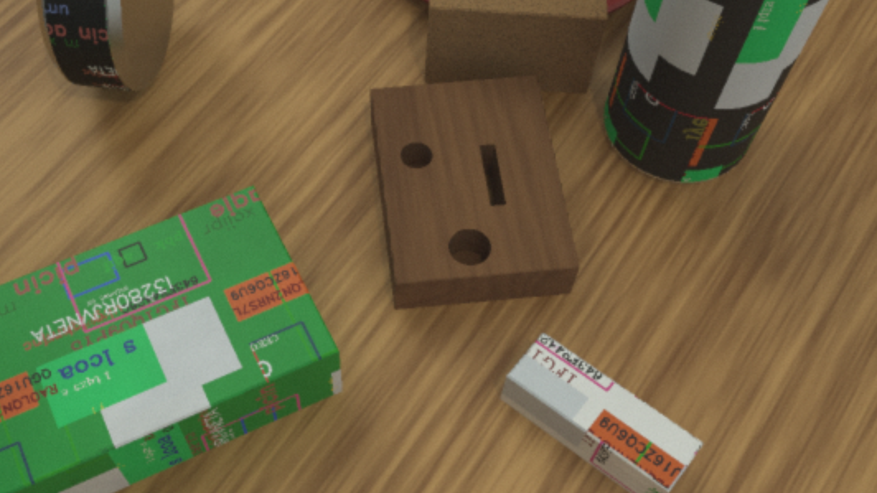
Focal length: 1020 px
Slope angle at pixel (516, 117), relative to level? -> 0°
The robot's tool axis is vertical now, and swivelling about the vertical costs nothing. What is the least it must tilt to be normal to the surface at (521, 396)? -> 89°
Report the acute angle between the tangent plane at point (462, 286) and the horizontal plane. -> 89°
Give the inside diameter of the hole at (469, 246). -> 17mm
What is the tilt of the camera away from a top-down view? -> 32°
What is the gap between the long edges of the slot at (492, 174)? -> 7mm
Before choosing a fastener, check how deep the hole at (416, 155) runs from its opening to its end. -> 15mm
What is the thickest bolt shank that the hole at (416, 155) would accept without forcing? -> 14mm
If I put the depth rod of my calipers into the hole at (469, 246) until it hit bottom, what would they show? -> 17mm
